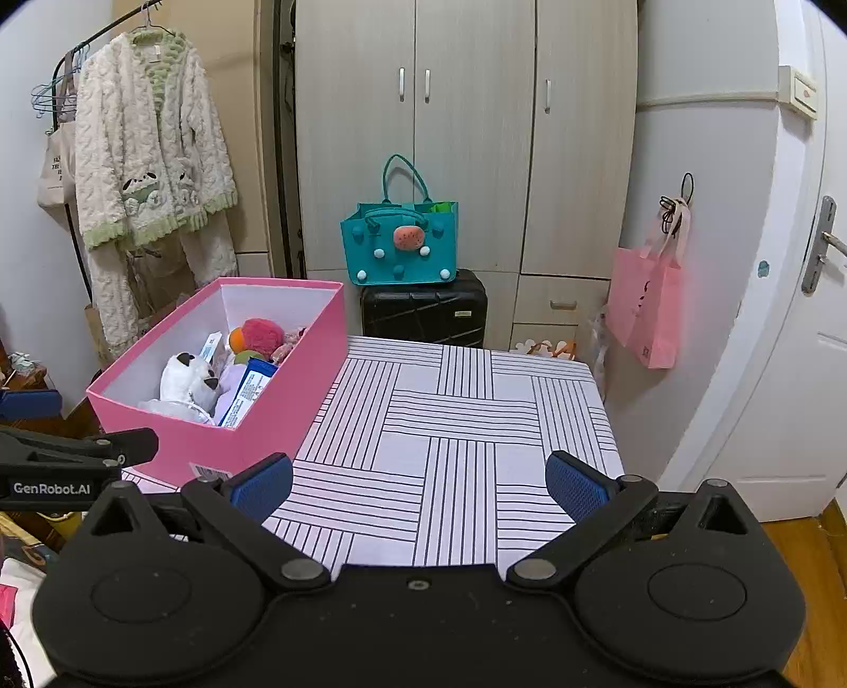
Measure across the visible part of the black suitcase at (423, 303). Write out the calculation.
True size ≈ 35.9 cm
Endpoints: (359, 297), (487, 310)
Size in pixels = √((487 − 359)² + (310 − 297)²) = 129 px
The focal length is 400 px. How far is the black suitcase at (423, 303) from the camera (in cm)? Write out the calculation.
Distance from the camera = focal length × true size / size in pixels = 400 × 35.9 / 129 = 111.3 cm
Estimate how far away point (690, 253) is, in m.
0.771
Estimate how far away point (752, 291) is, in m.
0.569
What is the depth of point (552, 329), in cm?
137.9
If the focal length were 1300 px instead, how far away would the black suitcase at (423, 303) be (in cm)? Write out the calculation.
Distance from the camera = focal length × true size / size in pixels = 1300 × 35.9 / 129 = 361.8 cm
